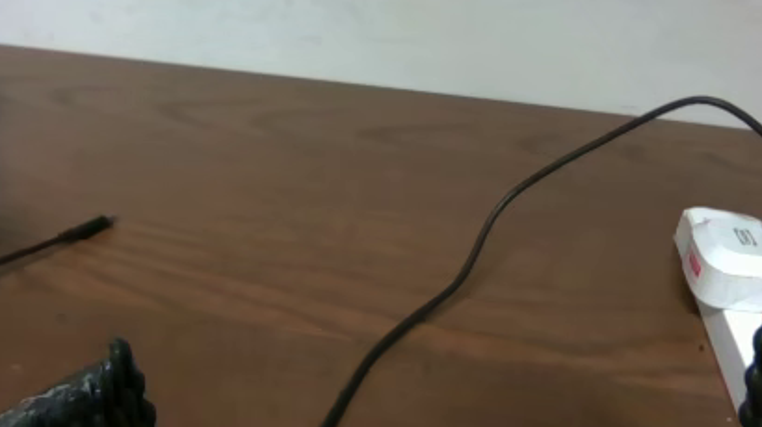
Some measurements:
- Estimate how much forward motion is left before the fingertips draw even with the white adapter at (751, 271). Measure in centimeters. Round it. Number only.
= 19
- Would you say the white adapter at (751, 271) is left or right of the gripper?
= right
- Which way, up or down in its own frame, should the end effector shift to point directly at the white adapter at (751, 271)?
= down
